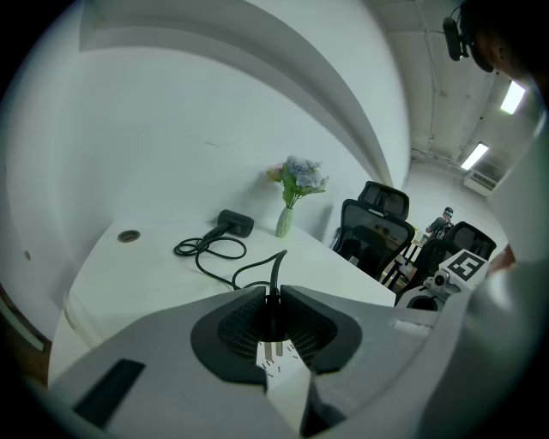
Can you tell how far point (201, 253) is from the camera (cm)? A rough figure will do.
31 cm
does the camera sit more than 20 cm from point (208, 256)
yes
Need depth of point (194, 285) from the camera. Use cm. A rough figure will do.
22 cm
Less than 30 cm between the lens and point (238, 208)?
no
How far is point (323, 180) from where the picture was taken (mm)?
456 mm
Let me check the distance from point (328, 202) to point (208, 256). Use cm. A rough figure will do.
87 cm
